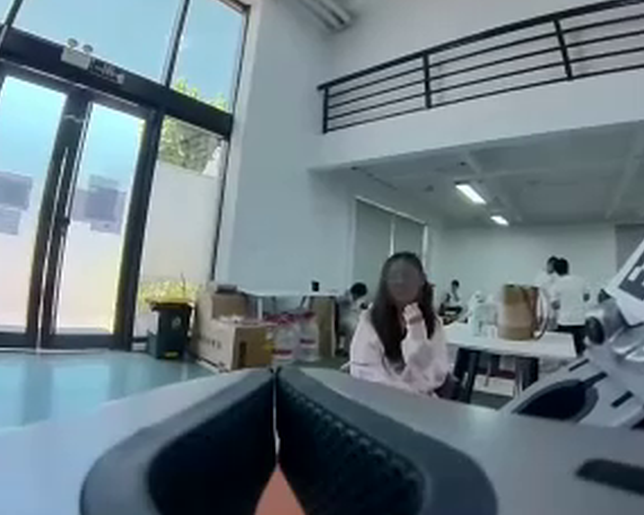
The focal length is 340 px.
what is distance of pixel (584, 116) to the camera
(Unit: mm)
2546 mm
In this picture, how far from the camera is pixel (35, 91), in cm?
206.5 cm
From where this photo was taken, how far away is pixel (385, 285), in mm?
1440 mm
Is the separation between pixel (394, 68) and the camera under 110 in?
no
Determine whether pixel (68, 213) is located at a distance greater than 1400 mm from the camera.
yes
